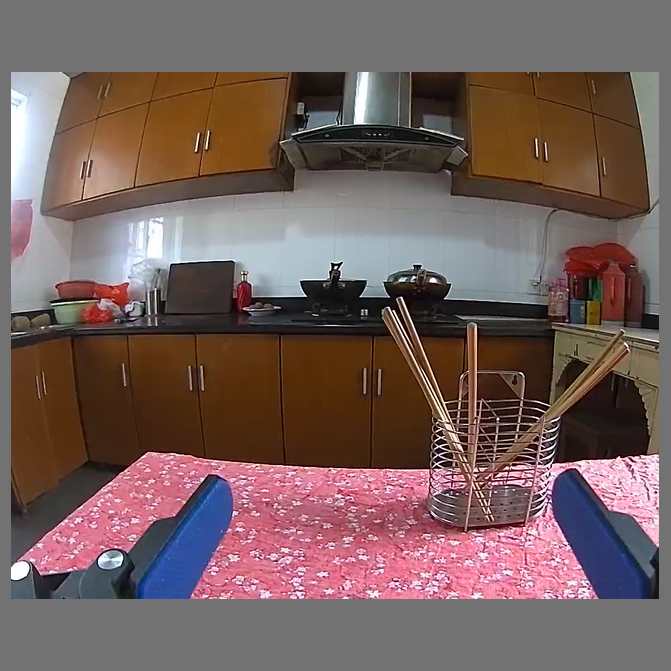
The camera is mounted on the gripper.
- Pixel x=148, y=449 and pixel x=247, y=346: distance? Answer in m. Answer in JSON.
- {"result_m": 0.75}
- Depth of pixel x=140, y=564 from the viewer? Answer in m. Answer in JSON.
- {"result_m": 0.07}
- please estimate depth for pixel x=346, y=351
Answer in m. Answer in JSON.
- {"result_m": 1.54}
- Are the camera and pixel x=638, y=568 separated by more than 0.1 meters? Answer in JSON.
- {"result": false}
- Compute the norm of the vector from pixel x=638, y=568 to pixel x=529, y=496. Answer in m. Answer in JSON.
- {"result_m": 0.43}
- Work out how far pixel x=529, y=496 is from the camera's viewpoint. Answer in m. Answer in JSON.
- {"result_m": 0.41}
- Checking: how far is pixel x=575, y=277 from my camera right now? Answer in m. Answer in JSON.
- {"result_m": 1.85}
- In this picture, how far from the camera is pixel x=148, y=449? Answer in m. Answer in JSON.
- {"result_m": 1.67}
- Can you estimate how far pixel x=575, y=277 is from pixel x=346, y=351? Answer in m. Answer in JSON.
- {"result_m": 1.39}
